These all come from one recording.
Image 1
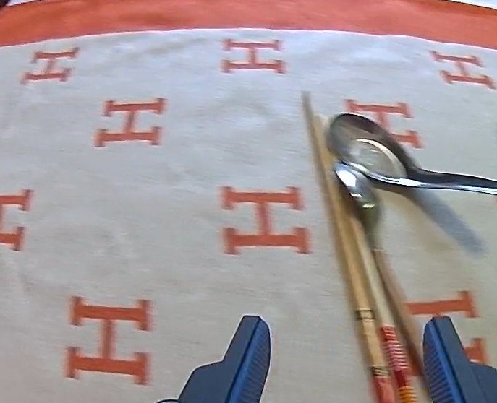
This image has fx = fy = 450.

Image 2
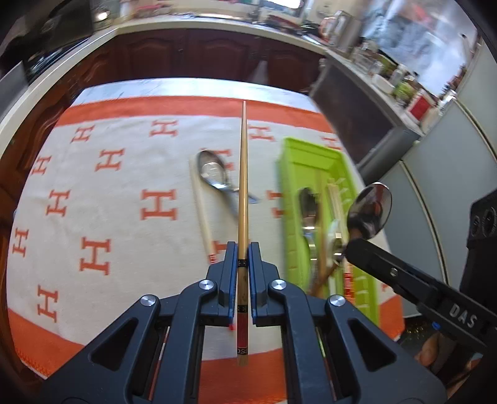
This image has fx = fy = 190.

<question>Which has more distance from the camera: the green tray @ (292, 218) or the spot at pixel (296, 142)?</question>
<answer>the spot at pixel (296, 142)</answer>
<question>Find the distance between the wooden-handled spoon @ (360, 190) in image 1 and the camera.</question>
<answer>0.251 m</answer>
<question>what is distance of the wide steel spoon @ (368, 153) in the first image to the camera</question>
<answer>0.274 m</answer>
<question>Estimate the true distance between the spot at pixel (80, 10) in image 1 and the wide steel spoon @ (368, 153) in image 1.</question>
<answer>0.310 m</answer>
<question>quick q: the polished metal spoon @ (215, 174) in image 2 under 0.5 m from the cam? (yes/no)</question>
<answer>yes</answer>
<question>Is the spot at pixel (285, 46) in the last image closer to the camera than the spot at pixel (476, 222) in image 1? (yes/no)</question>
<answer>no</answer>
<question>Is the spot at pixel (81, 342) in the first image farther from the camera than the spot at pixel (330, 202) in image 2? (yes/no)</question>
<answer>no</answer>
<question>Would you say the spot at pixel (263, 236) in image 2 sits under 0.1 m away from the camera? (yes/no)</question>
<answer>no</answer>
